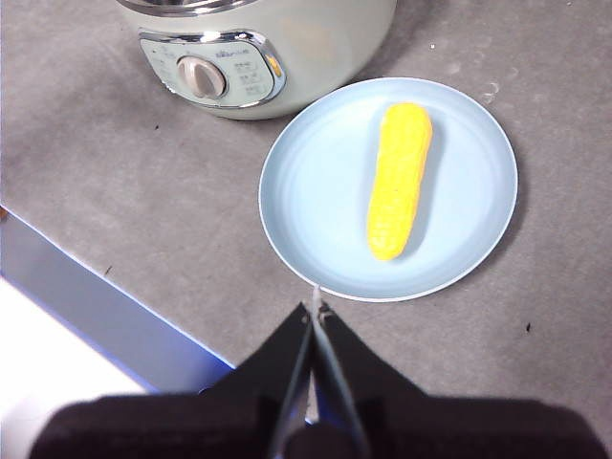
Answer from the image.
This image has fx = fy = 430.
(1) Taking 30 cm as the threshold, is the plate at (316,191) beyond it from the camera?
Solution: yes
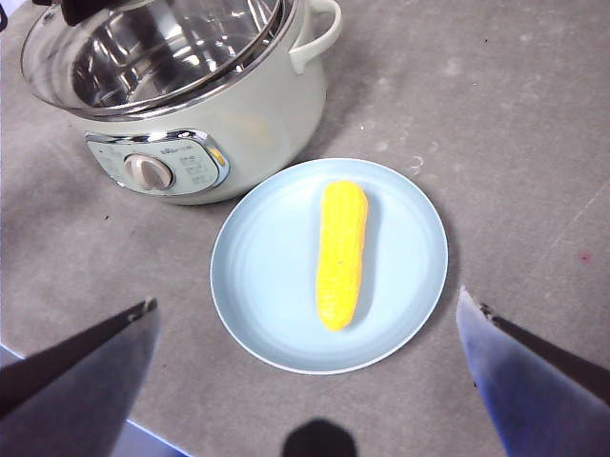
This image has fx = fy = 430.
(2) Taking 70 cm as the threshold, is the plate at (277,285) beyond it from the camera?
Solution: no
